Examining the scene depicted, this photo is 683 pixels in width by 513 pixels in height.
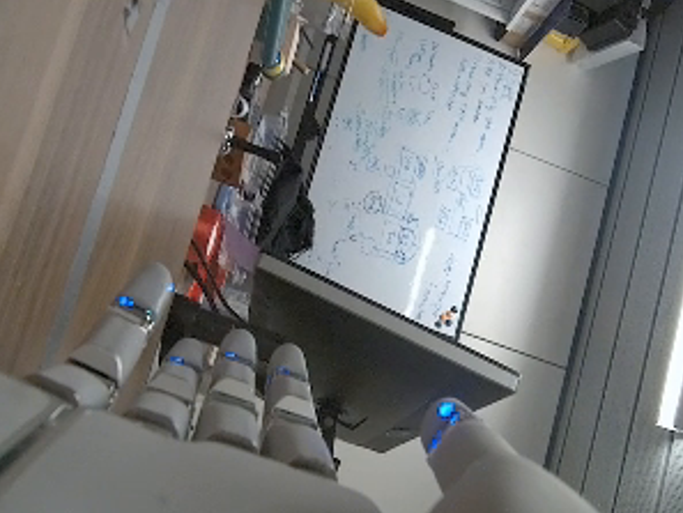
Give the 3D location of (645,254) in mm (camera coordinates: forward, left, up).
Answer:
(2206, -1287, -2)

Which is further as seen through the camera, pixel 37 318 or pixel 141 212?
pixel 141 212

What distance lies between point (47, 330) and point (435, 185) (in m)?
2.073

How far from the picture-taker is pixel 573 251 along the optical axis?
254.8 centimetres

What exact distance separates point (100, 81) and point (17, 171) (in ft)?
0.214

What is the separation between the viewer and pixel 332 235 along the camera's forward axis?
210.9 cm

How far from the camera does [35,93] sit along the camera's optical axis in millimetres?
189

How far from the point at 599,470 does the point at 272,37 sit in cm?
207.9

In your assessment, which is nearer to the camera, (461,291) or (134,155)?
(134,155)

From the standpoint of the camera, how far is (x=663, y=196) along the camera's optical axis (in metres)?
2.226

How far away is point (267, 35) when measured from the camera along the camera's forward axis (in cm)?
65.1

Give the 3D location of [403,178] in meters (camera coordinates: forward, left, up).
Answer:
(2.199, -0.260, 0.293)

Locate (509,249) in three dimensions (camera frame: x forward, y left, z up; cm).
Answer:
(249.3, -80.8, 1.9)

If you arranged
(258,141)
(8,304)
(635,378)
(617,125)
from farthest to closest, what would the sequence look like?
1. (617,125)
2. (635,378)
3. (258,141)
4. (8,304)

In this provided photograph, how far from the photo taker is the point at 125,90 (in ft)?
0.874

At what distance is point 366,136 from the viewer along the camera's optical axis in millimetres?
2198

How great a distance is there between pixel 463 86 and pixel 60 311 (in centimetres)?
226.8

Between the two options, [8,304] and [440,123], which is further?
[440,123]

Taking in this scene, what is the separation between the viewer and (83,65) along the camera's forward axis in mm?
218

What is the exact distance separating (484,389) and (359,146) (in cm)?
162.8

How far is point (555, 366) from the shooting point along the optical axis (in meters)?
2.451

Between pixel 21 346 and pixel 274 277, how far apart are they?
0.425 metres

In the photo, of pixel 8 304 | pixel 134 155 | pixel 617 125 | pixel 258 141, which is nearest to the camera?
pixel 8 304
